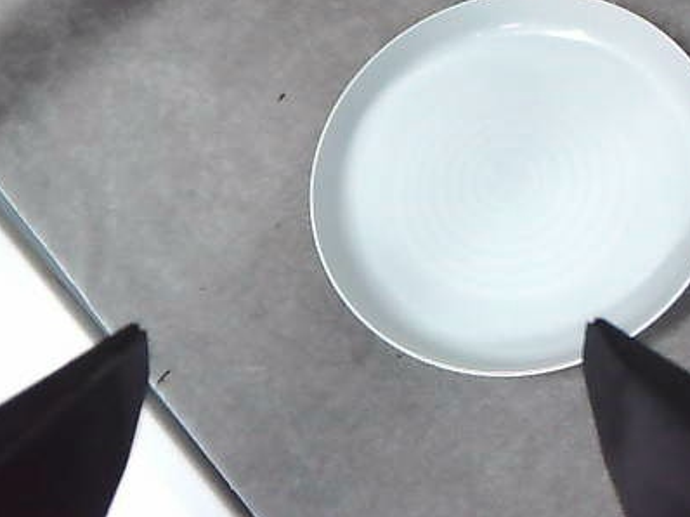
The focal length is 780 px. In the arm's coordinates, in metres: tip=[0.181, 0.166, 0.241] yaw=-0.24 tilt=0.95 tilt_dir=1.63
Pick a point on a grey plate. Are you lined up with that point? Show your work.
Grey plate: pixel (517, 181)
Where the gripper would land if lowered straight down: (582, 504)
Error right in the picture ≈ -0.010 m
Error up in the picture ≈ 0.134 m
Picture right, in the arm's axes = (cos(yaw), sin(yaw)) = (cos(-0.24), sin(-0.24)) = (0.971, -0.238)
Picture up, in the arm's axes = (-sin(yaw), cos(yaw)) = (0.238, 0.971)
Move = error right × picture right + error up × picture up = -0.010 × (0.971, -0.238) + 0.134 × (0.238, 0.971) = (0.022, 0.132) m
New position = tip + move = (0.181, 0.166) + (0.022, 0.132) = (0.203, 0.298) m
Distance to move = √(0.022² + 0.132²) = 0.134 m
Lined up (within 0.02 m)? 0.134 ≥ 0.02, so no
